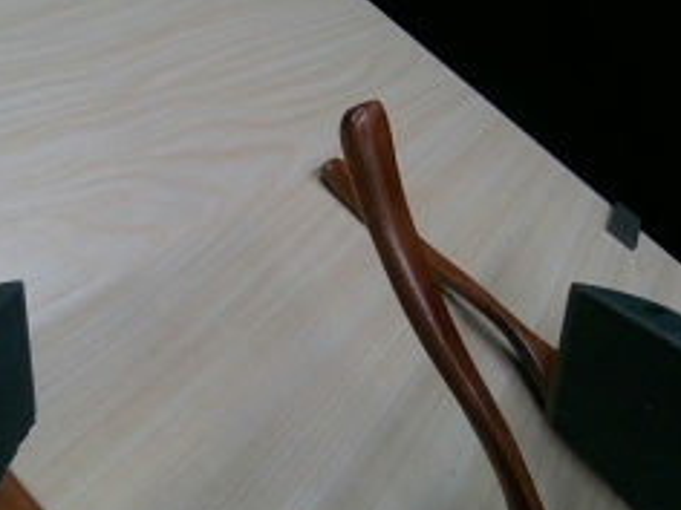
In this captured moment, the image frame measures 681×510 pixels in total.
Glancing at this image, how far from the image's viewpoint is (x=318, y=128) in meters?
0.304

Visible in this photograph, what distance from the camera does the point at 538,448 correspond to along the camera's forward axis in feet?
0.784

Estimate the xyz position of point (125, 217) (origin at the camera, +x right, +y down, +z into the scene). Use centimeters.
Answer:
(-7.1, -1.2, 19.8)

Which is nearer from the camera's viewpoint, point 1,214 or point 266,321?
point 1,214

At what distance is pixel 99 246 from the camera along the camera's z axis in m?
0.185

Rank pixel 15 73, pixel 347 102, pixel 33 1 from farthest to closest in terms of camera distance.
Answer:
pixel 347 102 > pixel 33 1 > pixel 15 73

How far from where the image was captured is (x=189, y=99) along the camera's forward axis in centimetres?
26.1

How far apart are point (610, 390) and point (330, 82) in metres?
0.278

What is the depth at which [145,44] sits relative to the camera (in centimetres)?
27.0

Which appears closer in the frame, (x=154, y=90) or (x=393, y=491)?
(x=393, y=491)

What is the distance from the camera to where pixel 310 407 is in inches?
7.54

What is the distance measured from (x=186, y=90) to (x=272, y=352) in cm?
12.9

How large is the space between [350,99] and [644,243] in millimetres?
217

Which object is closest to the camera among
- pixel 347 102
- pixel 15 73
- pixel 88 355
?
pixel 88 355

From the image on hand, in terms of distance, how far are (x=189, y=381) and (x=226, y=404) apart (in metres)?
0.013

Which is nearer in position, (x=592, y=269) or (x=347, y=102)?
(x=347, y=102)

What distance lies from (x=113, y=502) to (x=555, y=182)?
13.70 inches

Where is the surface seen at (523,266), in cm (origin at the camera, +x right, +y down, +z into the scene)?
(8.7, 0.6, 32.5)

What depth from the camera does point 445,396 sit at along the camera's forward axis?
23.0 cm

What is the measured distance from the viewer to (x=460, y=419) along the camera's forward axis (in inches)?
8.91

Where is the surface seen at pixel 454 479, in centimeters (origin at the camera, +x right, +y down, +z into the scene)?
(3.5, 7.2, 20.6)

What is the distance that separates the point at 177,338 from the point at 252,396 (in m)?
0.028

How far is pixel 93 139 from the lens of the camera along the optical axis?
0.213 metres
